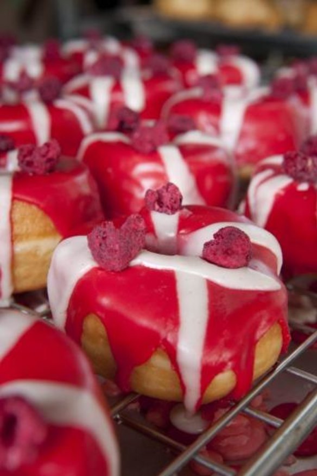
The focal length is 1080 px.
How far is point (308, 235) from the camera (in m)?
0.473
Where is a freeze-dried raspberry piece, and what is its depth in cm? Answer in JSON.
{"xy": [117, 243], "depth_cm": 39.0}
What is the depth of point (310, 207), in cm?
46.9
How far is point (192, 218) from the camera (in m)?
0.436
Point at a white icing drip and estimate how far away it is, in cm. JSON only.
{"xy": [191, 333], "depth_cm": 38.0}
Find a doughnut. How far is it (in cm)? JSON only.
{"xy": [173, 299], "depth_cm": 38.5}
